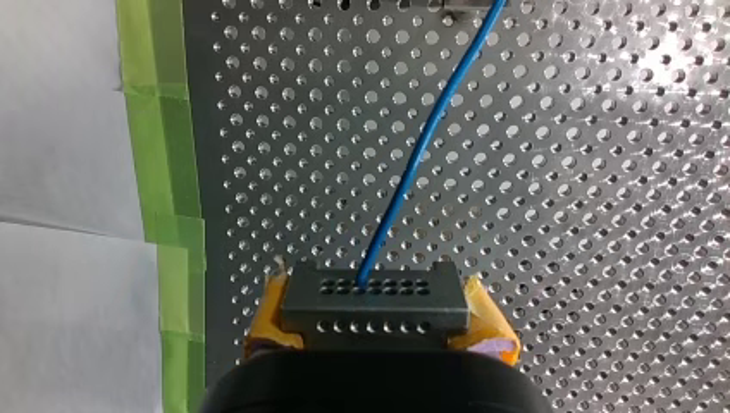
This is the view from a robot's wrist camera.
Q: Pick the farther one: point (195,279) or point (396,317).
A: point (195,279)
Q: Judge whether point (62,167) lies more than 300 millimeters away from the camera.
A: yes
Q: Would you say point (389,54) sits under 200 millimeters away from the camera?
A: no
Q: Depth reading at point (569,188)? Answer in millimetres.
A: approximately 370 millimeters
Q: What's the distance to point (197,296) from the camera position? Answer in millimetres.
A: approximately 437 millimeters
